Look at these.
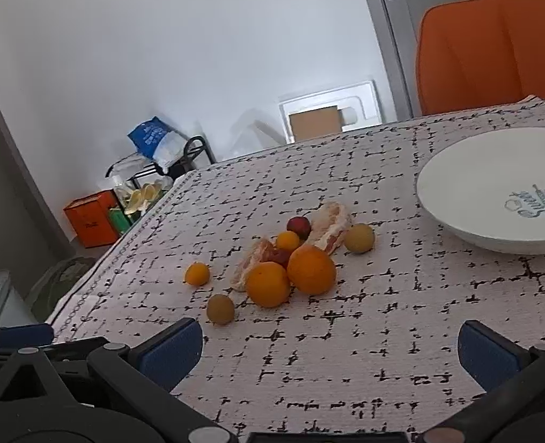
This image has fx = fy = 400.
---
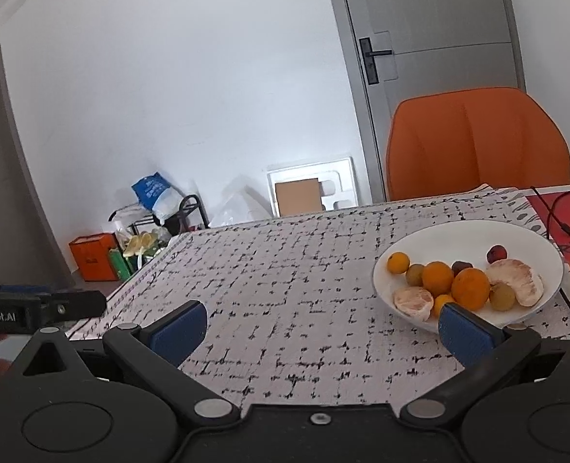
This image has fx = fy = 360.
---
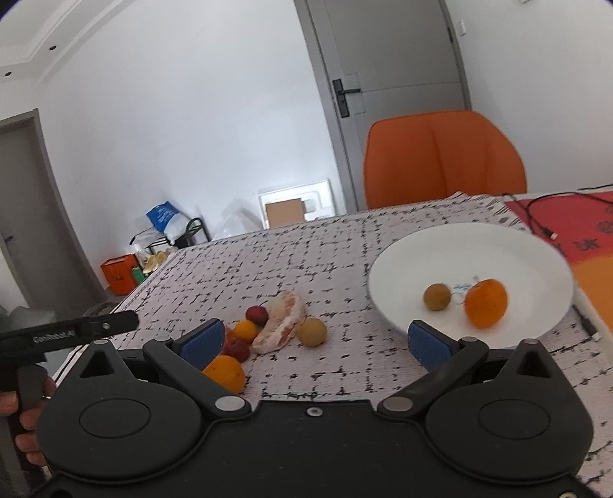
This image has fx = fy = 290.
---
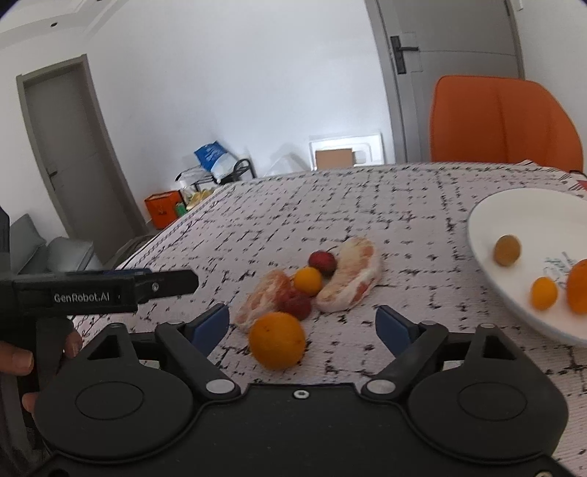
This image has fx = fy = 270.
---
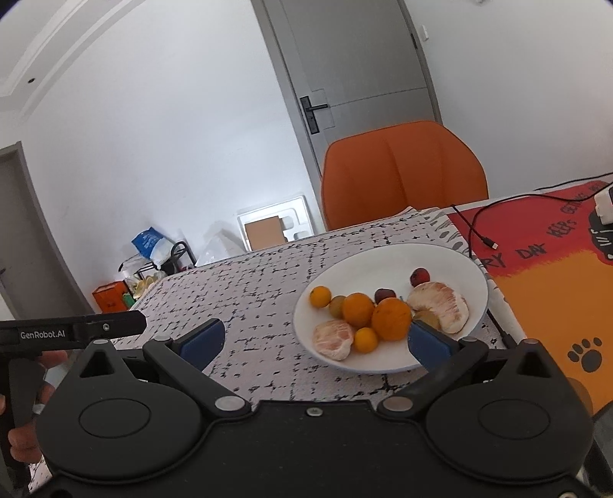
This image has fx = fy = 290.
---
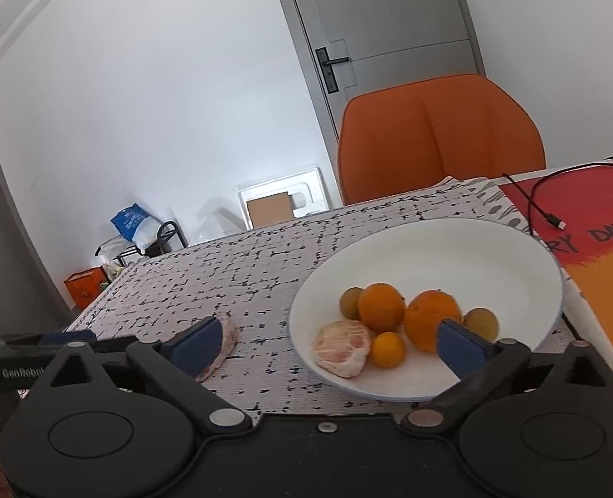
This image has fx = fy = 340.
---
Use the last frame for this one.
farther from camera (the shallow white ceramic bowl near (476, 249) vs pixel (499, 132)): Pixel (499, 132).
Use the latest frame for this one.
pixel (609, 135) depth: 60.7 cm.
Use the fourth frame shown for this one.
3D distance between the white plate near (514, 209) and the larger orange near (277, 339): 25.4 cm.
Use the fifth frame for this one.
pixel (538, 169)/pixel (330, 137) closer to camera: Pixel (538, 169).
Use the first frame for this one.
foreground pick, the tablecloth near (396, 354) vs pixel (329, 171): The tablecloth near (396, 354).
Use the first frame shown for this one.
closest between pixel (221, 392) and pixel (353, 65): Pixel (221, 392).
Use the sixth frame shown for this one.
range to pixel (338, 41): 142.0 cm.
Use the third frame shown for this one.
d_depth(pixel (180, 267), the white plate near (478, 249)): 22.0 cm.
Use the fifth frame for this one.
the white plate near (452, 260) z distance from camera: 31.0 cm.
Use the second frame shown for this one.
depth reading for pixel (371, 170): 184.0 cm.
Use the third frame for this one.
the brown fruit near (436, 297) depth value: 24.6 cm.
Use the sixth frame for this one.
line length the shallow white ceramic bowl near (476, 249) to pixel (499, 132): 53.5 cm.
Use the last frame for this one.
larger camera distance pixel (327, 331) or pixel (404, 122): Pixel (404, 122).
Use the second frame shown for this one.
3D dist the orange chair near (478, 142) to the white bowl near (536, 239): 55.1 cm.
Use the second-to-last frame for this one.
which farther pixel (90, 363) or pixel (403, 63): Pixel (403, 63).
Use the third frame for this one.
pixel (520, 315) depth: 20.8 cm.
